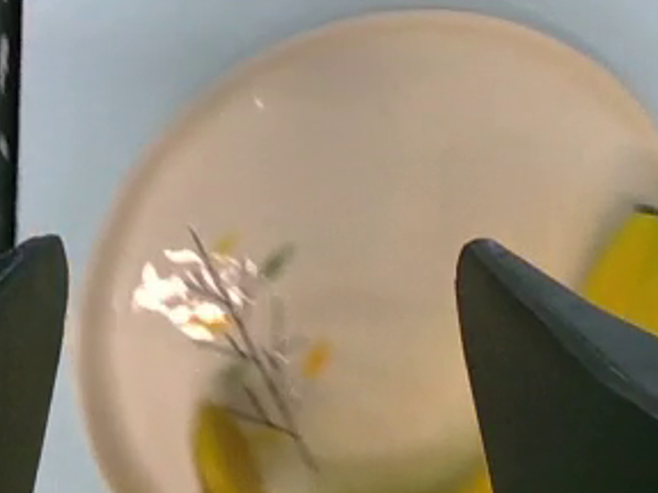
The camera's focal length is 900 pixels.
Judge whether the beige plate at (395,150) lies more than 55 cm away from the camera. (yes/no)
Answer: No
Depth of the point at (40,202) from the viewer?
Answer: 27.2 cm
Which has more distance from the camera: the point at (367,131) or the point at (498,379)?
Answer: The point at (367,131)
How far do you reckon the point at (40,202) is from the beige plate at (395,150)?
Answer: 11.3 cm
